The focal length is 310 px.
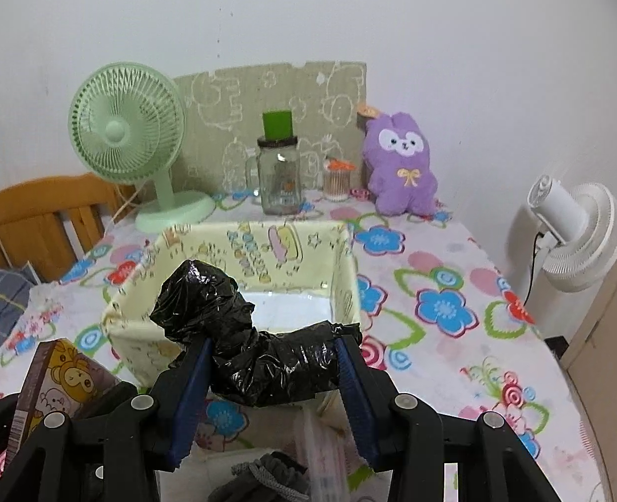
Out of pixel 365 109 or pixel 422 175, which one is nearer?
pixel 422 175

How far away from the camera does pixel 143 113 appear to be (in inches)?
14.96

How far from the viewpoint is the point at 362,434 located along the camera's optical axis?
0.245 ft

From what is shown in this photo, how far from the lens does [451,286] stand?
1.225 ft

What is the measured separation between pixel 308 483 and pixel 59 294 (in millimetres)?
460

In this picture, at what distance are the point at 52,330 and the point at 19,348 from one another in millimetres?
63

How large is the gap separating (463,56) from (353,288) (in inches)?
25.06

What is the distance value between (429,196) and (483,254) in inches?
6.17

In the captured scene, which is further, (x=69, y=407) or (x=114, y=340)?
(x=114, y=340)

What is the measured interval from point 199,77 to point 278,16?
0.696 feet

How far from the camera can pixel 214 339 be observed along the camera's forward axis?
10.9 centimetres

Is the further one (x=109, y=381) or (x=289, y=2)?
(x=289, y=2)

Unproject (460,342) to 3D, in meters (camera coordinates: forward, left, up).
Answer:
(0.291, -0.167, -0.095)

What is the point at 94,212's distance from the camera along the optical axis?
670 mm

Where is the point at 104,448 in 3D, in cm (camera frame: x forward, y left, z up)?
(4.8, 4.6, -4.6)

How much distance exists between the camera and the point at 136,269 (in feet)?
0.810

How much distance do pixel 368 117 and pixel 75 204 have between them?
0.765 metres

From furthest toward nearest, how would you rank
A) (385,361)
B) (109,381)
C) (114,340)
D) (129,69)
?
(129,69) → (385,361) → (114,340) → (109,381)

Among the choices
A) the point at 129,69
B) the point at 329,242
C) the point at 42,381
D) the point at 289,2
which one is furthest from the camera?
the point at 289,2

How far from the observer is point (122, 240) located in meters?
0.510

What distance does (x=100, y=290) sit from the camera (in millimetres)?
376

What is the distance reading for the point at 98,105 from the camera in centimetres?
35.6

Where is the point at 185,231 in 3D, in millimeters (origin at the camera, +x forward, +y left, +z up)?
(315, 133, 22)
